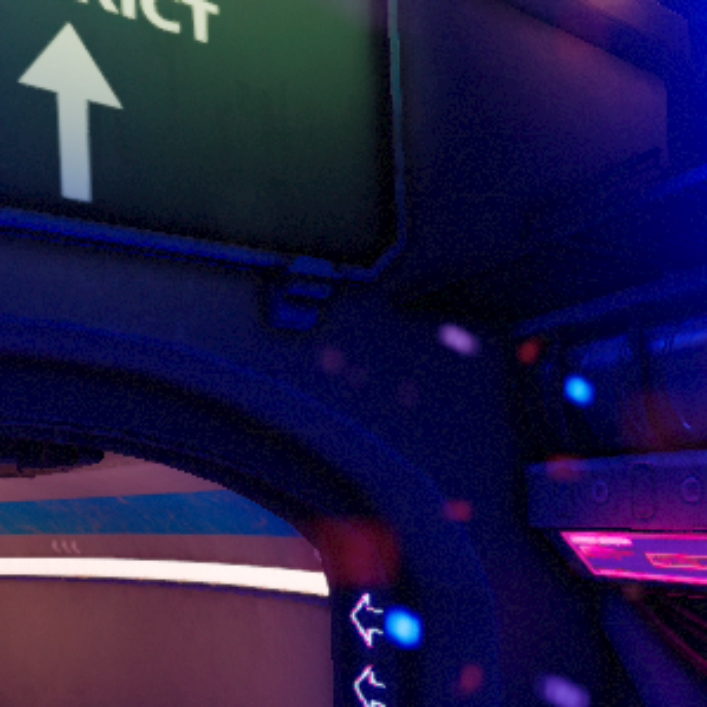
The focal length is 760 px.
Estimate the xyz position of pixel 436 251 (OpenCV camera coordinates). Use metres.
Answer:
(1.28, -1.41, 11.43)

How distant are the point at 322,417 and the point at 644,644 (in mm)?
6156

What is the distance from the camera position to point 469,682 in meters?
11.3

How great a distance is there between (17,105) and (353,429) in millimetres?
4953

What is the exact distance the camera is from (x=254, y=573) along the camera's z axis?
20175mm

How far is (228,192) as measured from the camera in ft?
30.8

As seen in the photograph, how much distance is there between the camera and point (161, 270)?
376 inches

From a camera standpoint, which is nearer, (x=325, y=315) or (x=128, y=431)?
(x=325, y=315)

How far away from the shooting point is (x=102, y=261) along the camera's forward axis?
927 cm

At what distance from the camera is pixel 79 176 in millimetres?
8670

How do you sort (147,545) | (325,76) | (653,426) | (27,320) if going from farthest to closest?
(147,545), (325,76), (653,426), (27,320)

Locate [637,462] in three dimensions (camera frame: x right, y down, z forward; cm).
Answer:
(373, 141, 939)

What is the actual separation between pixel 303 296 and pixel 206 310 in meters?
1.13

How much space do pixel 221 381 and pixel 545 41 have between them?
308 inches

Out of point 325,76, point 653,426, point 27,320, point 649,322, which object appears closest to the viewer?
point 27,320

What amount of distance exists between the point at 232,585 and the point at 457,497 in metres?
12.0

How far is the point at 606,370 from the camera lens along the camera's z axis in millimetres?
10245

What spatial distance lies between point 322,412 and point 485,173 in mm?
4637

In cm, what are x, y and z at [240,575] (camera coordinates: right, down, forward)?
(-300, 612, 2082)

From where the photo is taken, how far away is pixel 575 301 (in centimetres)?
1036

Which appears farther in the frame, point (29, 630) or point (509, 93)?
point (29, 630)

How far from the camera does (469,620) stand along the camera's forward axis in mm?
11389

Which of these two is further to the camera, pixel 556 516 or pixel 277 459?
pixel 277 459
